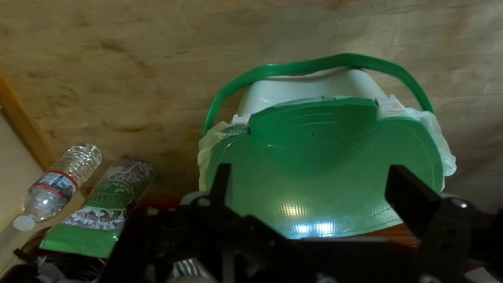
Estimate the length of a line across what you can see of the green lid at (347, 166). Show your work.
Physical size ≈ 23.2 cm
Edge pixels: (206, 184), (439, 155)
Apparent size = sqrt((439 - 206)^2 + (184 - 155)^2) = 235 px
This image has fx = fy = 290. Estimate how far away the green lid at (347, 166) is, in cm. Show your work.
Distance = focal length * physical size / apparent size = 290 * 23.2 / 235 = 28.6 cm
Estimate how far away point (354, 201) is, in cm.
31.1
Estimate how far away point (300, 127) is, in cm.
27.0
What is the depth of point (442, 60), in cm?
45.1
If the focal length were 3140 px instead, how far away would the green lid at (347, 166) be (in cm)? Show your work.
Distance = focal length * physical size / apparent size = 3140 * 23.2 / 235 = 310.0 cm
